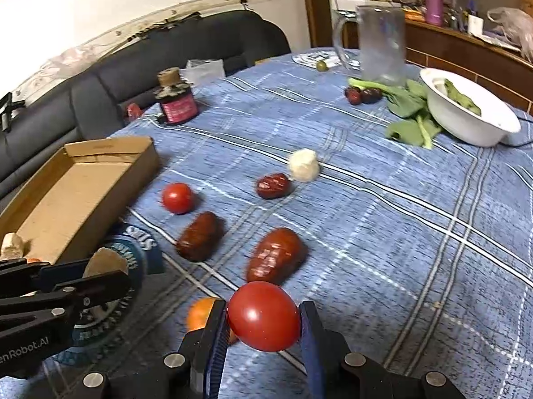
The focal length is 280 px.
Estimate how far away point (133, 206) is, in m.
0.276
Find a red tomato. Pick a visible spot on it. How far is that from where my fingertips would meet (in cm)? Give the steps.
Where the fingertips would meet: pixel (264, 313), depth ≈ 12.9 cm
Red tomato: pixel (264, 316), depth ≈ 10.4 cm
Forward = object depth − fingertip depth = 10.4 − 12.9 = -2.5 cm
Right of the fingertips ≈ 0.0 cm
Down from the fingertips ≈ -0.6 cm
Straight-line distance = √(forward² + right² + down²) = √((-2.5)² + 0.0² + (-0.6)²) = 2.6 cm
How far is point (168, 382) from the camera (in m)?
0.065
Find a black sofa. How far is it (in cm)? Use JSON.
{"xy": [148, 64], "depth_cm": 94.4}
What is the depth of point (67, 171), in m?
0.360
